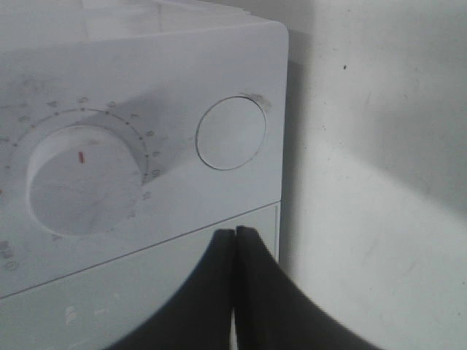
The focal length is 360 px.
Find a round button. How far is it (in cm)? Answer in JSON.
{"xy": [231, 133], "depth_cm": 16.4}
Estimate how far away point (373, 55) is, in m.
0.142
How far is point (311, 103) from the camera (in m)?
0.182
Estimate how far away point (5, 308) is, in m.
0.147
